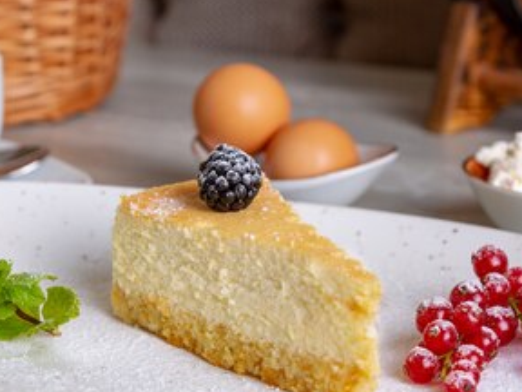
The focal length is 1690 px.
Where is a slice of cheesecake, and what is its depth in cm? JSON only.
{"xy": [249, 291], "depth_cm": 58.3}
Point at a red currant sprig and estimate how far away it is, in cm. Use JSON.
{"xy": [499, 323], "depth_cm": 58.5}
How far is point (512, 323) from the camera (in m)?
0.588
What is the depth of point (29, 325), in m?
0.586
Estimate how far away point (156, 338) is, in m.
0.605
